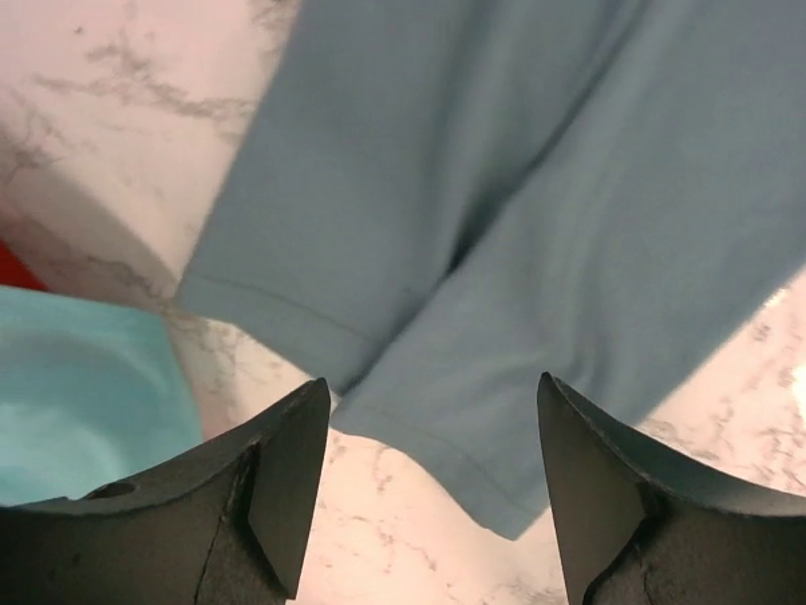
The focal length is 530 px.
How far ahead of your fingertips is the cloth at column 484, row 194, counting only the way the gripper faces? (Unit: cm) 11.1cm more.
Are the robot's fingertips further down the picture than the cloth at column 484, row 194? Yes.
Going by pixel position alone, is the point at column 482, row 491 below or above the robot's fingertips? In the camera image, the point at column 482, row 491 is below the robot's fingertips.
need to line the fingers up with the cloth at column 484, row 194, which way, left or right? Easy: right.
